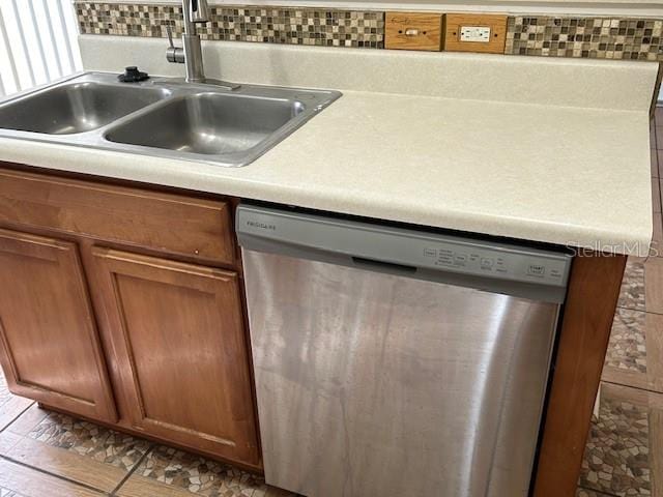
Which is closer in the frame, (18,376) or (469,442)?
(469,442)

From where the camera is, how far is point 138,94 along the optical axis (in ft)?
5.66

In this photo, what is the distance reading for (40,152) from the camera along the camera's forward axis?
4.18 ft

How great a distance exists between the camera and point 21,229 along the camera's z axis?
4.71ft

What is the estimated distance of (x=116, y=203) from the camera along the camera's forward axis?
1.27 meters

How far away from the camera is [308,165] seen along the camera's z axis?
117cm

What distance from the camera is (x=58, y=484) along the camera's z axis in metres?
1.63

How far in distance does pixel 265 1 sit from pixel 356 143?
0.59 meters

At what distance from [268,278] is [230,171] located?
0.71ft

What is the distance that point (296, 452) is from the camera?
55.6 inches

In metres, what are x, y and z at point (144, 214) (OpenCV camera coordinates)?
(-0.38, -0.07, 1.25)

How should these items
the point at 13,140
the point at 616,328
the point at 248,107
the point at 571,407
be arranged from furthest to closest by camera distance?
the point at 616,328
the point at 248,107
the point at 13,140
the point at 571,407

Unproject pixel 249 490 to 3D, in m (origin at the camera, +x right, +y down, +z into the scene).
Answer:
(-0.21, 0.63, 1.60)

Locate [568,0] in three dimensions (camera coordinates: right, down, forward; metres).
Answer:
(0.53, -0.55, 1.37)

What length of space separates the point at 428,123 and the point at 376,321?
0.50m

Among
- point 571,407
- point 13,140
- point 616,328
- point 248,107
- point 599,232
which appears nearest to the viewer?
point 599,232

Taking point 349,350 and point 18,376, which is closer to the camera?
point 349,350

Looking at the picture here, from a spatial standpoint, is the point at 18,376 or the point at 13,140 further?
the point at 18,376

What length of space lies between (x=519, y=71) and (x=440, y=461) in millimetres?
896

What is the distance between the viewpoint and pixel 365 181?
1099 mm

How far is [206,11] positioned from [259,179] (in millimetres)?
653

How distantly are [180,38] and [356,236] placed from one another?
102 cm

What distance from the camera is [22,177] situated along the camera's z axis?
134 centimetres
